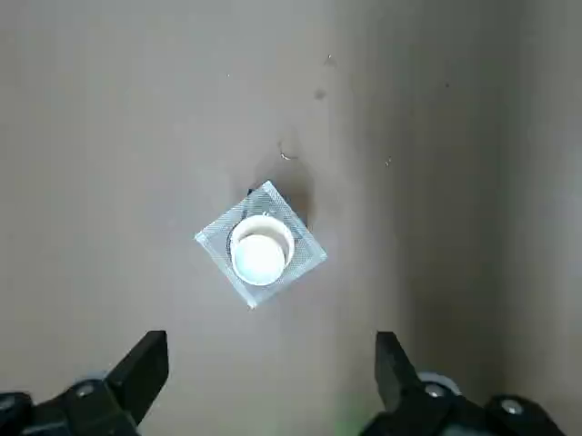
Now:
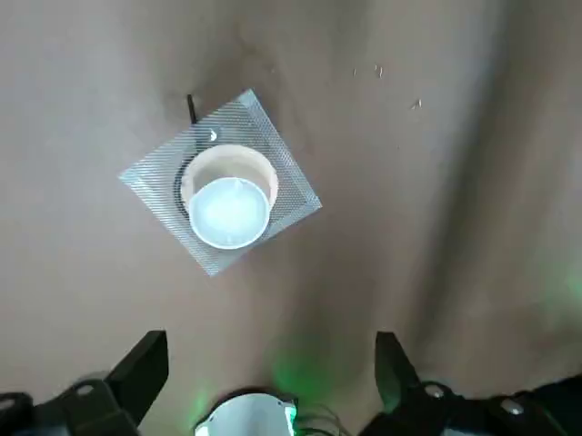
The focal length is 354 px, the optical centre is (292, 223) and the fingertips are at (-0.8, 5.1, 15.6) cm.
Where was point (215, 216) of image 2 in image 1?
[249, 262]
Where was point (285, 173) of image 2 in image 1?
[299, 235]
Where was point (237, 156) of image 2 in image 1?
[265, 223]
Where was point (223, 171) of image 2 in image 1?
[255, 232]
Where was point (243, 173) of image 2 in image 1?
[268, 233]
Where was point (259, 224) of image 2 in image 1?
[278, 268]
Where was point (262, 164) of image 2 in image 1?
[281, 228]
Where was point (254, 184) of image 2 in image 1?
[273, 241]
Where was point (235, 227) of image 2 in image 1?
[262, 270]
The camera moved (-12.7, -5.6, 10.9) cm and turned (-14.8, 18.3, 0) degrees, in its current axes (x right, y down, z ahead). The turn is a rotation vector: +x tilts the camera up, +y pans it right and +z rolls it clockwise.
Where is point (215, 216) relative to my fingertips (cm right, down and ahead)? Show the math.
Match in image 1: (249, 262)
Lens distortion: small
With the camera's turn undone = (249, 262) rotated by (14.8, -18.3, 0) degrees = (124, 168)
Parallax in x = 124 - 215 = -91 px
Pixels from centre = 124 - 292 = -168 px
Depth = (focal length * move right - pixels from centre * move ahead) / parallax = (354 * (-12.7) - (-168) * 10.9) / (-91) = (-4495.8 - (-1831.2)) / (-91) = -2664.6 / (-91) = 29.3 cm
Right of the camera = (x - centre x) * depth / focal length = (215 - 292) * 29.3 / 354 = -6.4 cm
Down from the camera = (y - centre y) * depth / focal length = (216 - 223) * 29.3 / 354 = -0.6 cm
Offset = (right, down, depth) - fingertips = (-6.4, -0.6, 29.3) - (-0.8, 5.1, 15.6) = (-5.6, -5.7, 13.7) cm
Would the fingertips close on that exact spot? no
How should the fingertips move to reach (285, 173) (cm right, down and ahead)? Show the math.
Match in image 1: (299, 235)
Lens distortion: small
With the camera's turn undone = (299, 235) rotated by (14.8, -18.3, 0) degrees = (181, 140)
Parallax in x = 181 - 285 = -104 px
Pixels from centre = 181 - 292 = -111 px
Depth = (focal length * move right - pixels from centre * move ahead) / parallax = (354 * (-12.7) - (-111) * 10.9) / (-104) = (-4495.8 - (-1209.9)) / (-104) = -3285.9 / (-104) = 31.6 cm
Right of the camera = (x - centre x) * depth / focal length = (285 - 292) * 31.6 / 354 = -0.6 cm
Down from the camera = (y - centre y) * depth / focal length = (173 - 223) * 31.6 / 354 = -4.5 cm
Offset = (right, down, depth) - fingertips = (-0.6, -4.5, 31.6) - (-0.8, 5.1, 15.6) = (0.2, -9.6, 16.0) cm
Would the fingertips close on that exact spot? no
